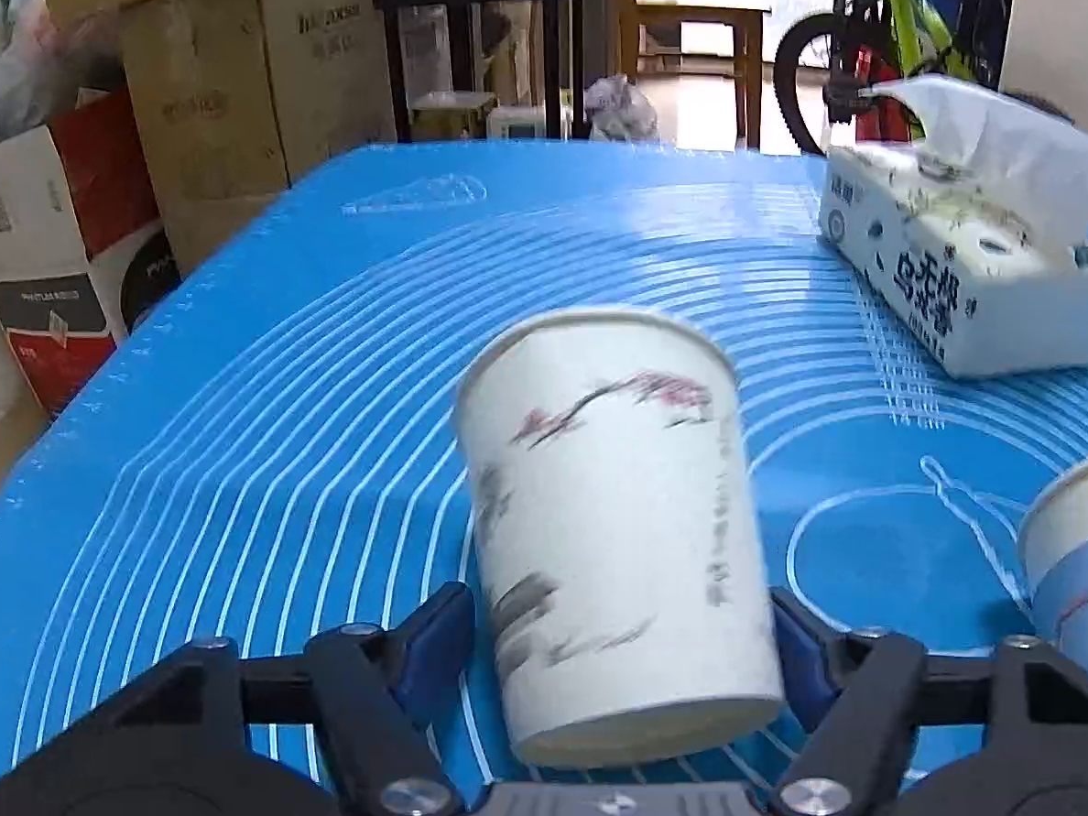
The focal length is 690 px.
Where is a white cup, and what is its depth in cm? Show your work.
Position in the image: (594, 420)
Opposite edges: (581, 309), (650, 759)
Apparent size = √((650 - 581)² + (759 - 309)²) = 455 px
True size ≈ 8.9 cm
Depth = focal length × true size / apparent size = 690 × 8.9 / 455 = 13.5 cm
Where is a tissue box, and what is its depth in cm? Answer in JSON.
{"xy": [991, 297], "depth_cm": 21.0}
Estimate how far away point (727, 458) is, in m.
0.129
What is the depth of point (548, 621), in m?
0.110
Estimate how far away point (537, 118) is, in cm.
64.8
